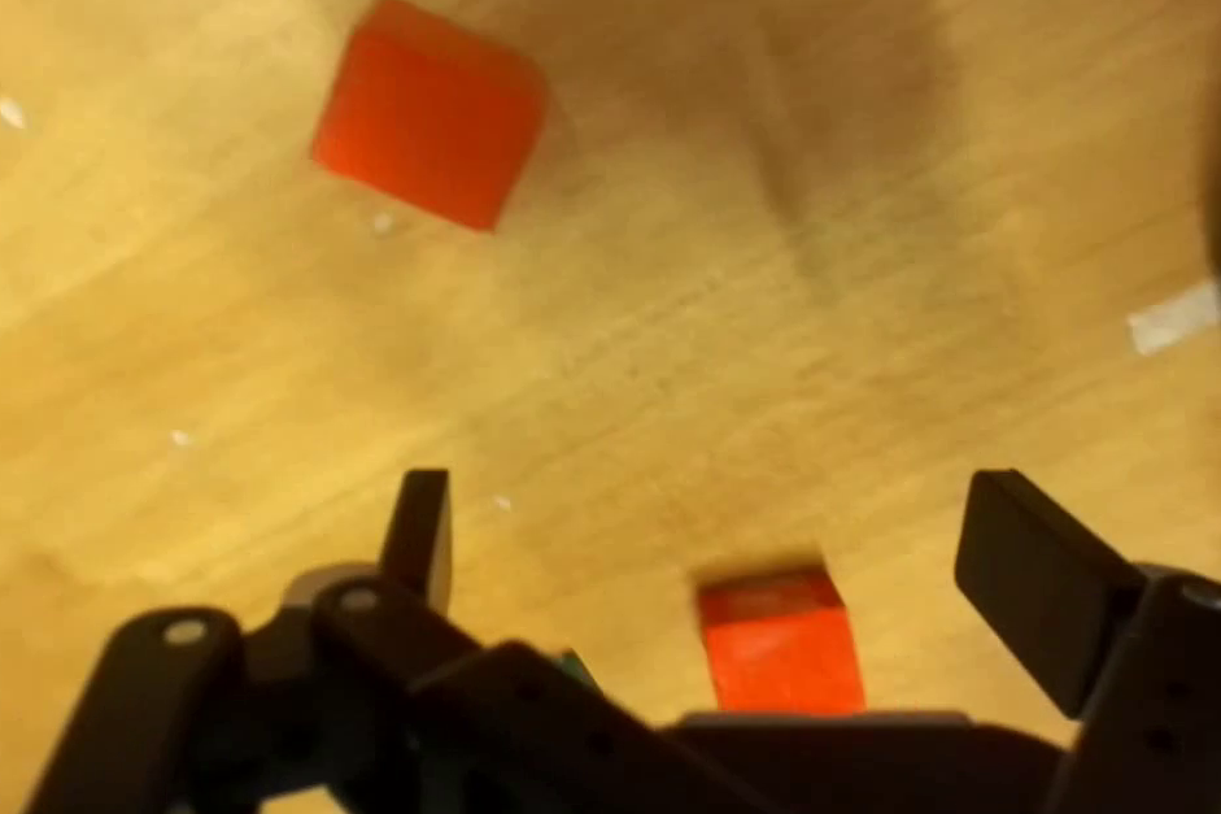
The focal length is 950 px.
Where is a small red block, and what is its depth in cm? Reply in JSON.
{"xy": [428, 131], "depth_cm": 17.3}
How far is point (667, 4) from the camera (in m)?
0.20
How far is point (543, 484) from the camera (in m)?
0.27
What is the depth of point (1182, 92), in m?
0.21
